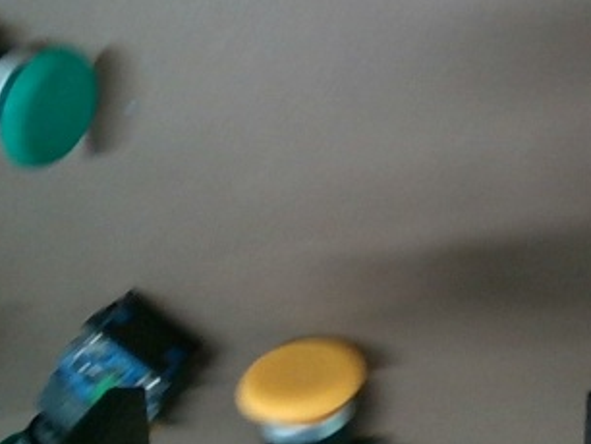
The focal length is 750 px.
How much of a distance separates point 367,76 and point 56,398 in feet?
0.48

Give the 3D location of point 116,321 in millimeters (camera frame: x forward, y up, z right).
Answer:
(260, -31, -56)

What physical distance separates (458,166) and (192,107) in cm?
8.8

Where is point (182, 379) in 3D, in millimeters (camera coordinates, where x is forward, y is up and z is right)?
(272, -53, -37)

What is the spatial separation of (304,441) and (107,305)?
7.9 cm

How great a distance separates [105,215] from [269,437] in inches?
3.65

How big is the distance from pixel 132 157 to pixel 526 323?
0.14 m

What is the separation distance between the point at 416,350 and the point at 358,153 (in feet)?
0.23

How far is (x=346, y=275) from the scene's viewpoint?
0.25 metres

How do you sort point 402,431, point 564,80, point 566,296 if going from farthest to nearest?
point 402,431
point 566,296
point 564,80

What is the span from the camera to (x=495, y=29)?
209 millimetres

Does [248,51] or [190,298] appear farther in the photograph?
[190,298]

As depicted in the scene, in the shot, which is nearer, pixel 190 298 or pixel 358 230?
pixel 358 230

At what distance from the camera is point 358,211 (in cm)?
24.2

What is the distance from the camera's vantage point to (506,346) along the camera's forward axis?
0.24 meters

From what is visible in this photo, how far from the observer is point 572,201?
0.22m

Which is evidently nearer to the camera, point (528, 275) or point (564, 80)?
point (564, 80)

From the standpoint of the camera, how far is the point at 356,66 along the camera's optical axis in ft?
0.74

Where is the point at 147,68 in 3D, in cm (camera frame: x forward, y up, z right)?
(24.7, 5.0, -4.7)

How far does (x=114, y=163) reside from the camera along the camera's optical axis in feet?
0.86

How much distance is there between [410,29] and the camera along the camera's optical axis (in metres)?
0.22

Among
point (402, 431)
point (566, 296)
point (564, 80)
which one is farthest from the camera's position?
point (402, 431)

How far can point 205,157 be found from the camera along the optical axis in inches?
9.90
